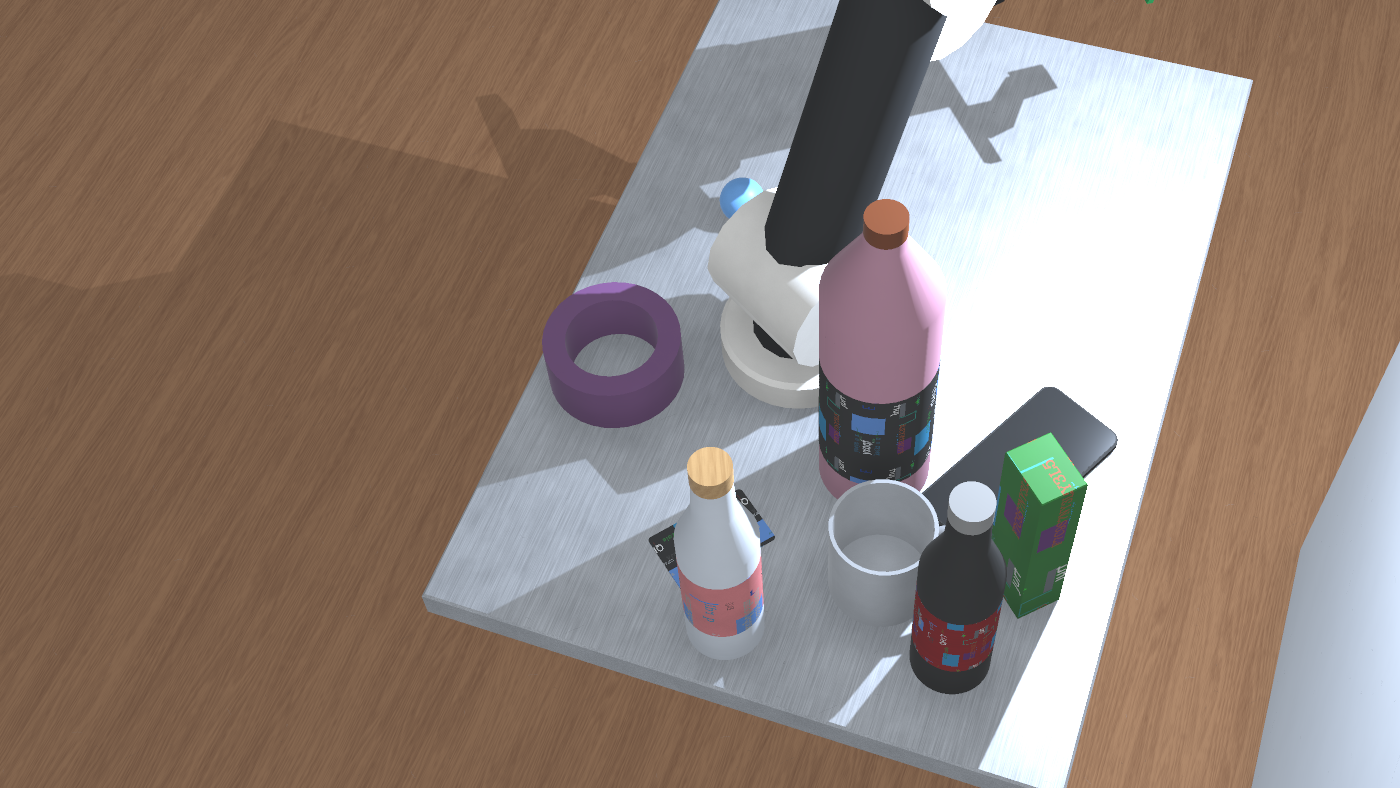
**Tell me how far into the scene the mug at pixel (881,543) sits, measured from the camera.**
1.36 m.

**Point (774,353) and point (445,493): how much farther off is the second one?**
0.91 m.

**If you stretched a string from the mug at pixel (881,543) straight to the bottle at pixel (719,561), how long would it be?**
0.21 m.

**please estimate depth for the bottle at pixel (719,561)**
1.20 m.

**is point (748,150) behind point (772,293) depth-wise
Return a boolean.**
True

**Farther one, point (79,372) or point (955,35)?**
Point (79,372).

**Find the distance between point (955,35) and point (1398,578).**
0.59 m.

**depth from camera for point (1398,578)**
1.46 m.

